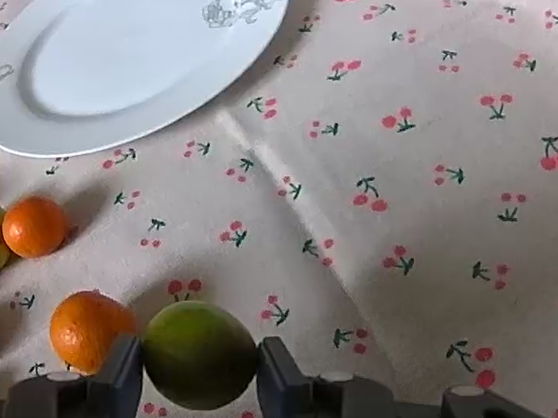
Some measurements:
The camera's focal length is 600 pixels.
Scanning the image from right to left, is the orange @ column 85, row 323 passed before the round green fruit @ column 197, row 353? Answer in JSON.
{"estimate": "no"}
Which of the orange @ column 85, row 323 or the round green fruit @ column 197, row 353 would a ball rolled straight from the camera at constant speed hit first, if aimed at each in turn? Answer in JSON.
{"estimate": "the round green fruit"}
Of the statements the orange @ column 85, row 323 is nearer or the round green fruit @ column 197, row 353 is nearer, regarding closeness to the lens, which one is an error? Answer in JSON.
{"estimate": "the orange is nearer"}
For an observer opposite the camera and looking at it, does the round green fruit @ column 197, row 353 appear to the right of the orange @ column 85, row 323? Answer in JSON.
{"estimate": "no"}
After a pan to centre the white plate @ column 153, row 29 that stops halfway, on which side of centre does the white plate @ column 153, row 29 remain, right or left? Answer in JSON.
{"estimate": "left"}
